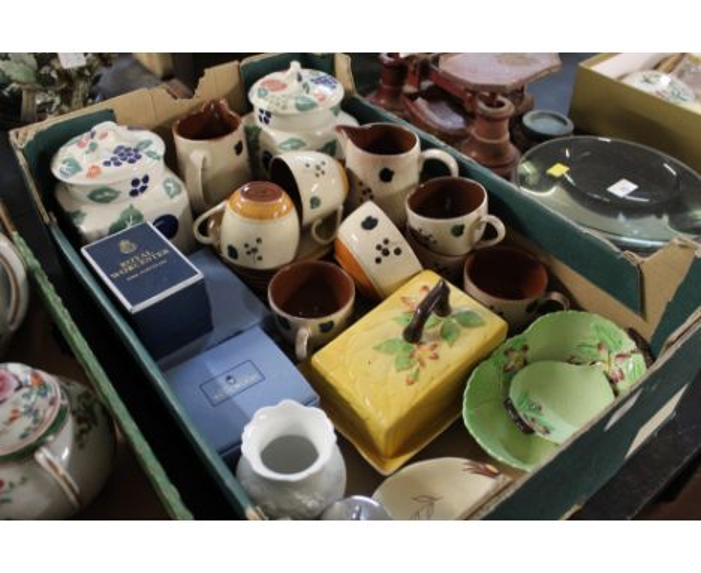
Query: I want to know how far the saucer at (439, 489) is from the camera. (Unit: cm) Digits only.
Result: 86.1
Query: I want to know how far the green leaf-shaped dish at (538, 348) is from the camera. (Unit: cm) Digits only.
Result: 93.2
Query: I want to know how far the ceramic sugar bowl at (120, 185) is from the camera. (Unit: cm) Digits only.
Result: 92.0
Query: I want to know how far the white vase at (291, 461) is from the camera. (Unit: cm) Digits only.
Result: 80.8
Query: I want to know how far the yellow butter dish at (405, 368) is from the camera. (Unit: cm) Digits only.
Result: 86.6
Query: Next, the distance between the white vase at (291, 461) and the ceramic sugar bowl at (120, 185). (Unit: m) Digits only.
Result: 0.307
